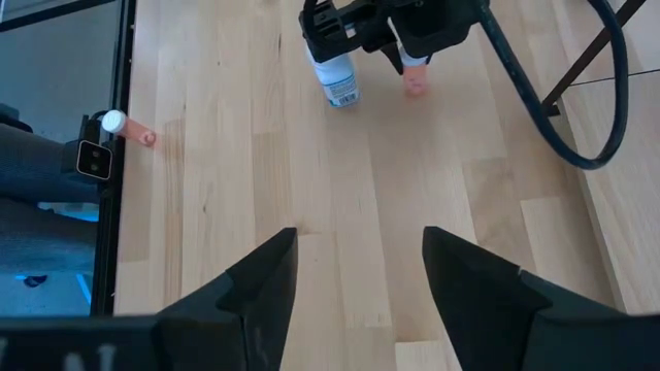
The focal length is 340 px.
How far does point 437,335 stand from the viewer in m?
0.32

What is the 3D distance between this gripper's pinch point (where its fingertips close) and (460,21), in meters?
0.19

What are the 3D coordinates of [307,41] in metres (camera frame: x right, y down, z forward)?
(-0.018, -0.118, 0.276)

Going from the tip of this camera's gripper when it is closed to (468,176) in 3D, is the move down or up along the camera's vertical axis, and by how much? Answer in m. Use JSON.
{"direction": "up", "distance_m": 0.027}

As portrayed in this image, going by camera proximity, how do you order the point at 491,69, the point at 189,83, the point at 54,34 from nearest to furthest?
the point at 491,69
the point at 189,83
the point at 54,34

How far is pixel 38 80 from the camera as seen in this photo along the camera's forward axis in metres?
1.65

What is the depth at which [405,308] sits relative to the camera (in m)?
0.33

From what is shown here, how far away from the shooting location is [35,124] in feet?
5.19

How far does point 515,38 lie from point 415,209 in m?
0.23

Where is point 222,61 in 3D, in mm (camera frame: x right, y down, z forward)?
(-147, -168, 454)

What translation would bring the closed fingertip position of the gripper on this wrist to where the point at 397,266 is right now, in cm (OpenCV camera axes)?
(5.8, 6.5, 23.2)

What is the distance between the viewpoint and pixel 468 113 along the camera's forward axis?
14.29 inches

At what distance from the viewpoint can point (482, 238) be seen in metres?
0.33

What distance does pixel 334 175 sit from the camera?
37.9 centimetres

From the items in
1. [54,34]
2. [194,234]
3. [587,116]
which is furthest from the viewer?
[54,34]

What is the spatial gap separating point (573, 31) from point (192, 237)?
1.605 feet

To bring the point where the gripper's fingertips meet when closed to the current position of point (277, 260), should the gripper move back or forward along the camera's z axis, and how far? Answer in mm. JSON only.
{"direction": "back", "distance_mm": 30}

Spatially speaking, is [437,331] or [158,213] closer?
[437,331]

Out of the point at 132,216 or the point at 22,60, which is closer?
the point at 132,216

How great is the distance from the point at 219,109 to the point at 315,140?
0.464 ft

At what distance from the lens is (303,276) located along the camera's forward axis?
14.15 inches

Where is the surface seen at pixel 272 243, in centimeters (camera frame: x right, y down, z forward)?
(-1.5, 1.6, 9.0)

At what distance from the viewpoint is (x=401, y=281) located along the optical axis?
1.104 feet

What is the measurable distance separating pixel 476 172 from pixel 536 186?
0.06 metres

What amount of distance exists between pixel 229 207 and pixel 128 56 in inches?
11.84

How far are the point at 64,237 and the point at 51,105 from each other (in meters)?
1.38

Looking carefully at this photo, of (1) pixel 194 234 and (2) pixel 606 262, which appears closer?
(2) pixel 606 262
